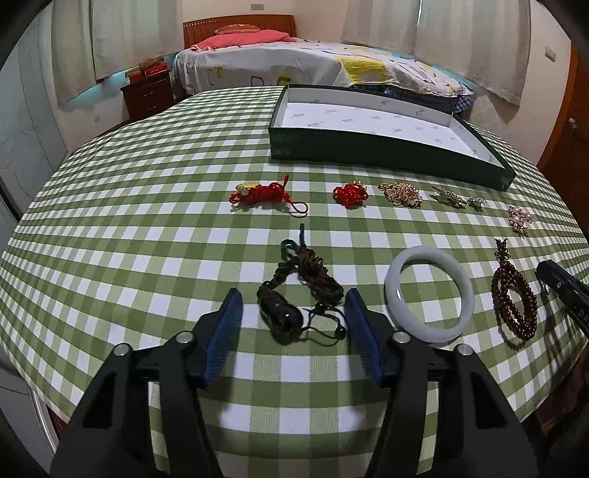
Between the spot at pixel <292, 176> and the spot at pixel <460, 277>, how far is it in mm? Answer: 164
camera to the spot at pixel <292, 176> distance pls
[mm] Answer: 202
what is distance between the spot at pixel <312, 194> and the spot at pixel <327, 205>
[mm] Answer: 17
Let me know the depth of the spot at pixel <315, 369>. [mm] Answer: 101
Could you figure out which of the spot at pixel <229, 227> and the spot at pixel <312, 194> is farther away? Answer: spot at pixel <312, 194>
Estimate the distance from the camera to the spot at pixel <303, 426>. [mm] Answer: 81
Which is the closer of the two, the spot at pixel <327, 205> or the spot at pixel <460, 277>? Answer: spot at pixel <460, 277>
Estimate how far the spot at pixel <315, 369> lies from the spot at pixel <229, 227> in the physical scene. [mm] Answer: 112
